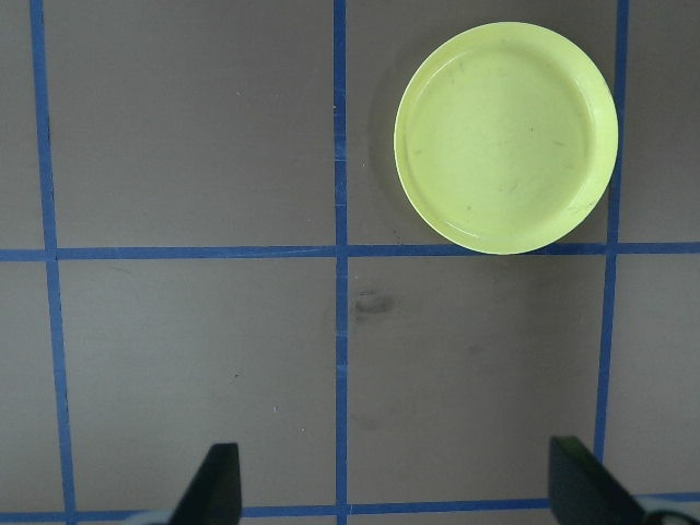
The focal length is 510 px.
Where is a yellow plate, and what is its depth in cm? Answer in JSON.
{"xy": [506, 128], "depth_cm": 42.5}
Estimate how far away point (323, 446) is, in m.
0.456
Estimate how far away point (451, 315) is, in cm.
44.6
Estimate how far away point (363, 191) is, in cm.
42.9
